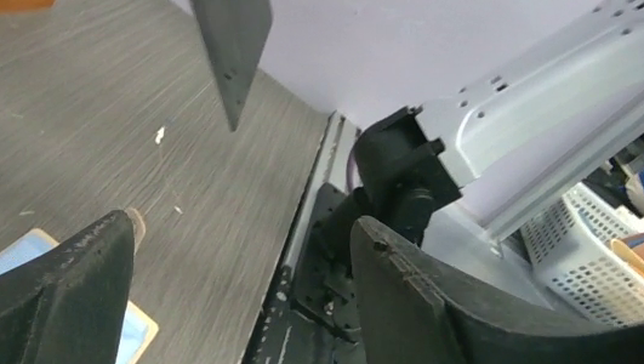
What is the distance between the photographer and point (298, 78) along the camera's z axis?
738mm

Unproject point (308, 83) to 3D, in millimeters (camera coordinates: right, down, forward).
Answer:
(-20, -140, 740)

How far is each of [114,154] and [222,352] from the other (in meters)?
0.182

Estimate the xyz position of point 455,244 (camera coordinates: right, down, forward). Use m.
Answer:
(0.170, 0.080, 0.713)

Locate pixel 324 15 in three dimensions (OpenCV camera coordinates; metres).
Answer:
(0.002, -0.220, 0.691)

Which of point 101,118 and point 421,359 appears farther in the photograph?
point 101,118

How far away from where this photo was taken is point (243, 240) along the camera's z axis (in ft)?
1.468

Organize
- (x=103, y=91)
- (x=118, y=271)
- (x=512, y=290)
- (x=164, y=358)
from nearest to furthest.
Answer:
(x=118, y=271) → (x=164, y=358) → (x=103, y=91) → (x=512, y=290)

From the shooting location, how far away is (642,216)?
4.729 ft

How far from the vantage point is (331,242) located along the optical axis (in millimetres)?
497

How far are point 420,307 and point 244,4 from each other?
98 millimetres

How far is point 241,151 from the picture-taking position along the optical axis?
543 millimetres

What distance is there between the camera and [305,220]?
0.526 meters

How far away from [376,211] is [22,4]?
37.6cm

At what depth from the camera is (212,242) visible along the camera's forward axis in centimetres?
42.1

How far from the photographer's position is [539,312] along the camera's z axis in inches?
3.35

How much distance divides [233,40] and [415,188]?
30.7cm

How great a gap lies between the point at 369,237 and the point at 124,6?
1.887ft

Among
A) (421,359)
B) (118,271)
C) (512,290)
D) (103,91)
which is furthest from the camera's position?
(512,290)

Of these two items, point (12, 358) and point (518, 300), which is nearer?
point (12, 358)

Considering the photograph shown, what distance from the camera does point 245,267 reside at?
1.400ft

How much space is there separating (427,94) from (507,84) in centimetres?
32.1

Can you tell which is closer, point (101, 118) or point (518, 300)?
point (518, 300)
